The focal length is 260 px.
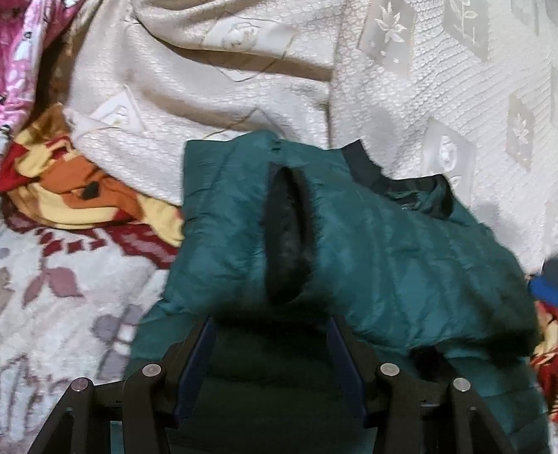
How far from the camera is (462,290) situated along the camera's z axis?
19.1cm

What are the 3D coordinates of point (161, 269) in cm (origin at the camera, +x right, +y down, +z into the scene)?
(-10.7, 3.7, 21.5)

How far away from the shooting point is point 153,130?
0.289 metres

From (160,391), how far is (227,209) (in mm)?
144

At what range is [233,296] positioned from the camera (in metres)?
0.166

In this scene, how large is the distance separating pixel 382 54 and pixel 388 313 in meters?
0.304

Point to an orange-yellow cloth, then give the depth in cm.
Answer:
[76, 195], 23.2 cm

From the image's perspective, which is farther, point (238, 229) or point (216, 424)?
point (238, 229)

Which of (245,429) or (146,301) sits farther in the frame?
(146,301)

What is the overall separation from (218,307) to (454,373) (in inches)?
8.13

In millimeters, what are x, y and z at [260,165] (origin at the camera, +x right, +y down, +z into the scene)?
(-17, -56, 228)

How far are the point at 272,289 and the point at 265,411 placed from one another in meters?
0.076

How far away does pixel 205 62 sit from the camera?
31.7 cm

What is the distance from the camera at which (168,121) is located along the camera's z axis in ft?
1.007

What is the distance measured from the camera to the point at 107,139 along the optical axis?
256mm

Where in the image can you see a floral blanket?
[22, 308]

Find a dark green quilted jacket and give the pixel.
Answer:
(377, 258)

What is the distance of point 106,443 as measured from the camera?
4.4 cm

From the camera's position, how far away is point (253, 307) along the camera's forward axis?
16.2 centimetres

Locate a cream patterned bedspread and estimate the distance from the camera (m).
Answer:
[418,78], 0.273 m
